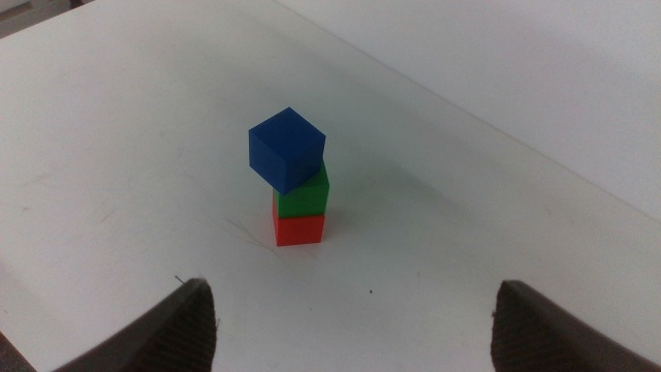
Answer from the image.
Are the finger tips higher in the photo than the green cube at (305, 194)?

no

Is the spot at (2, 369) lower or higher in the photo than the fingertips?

lower

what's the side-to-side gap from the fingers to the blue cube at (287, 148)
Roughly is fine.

left 2 inches

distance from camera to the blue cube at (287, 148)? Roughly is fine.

about 16 inches

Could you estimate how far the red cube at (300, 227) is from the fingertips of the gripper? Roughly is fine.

about 15 inches

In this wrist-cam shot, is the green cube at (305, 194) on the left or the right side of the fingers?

left

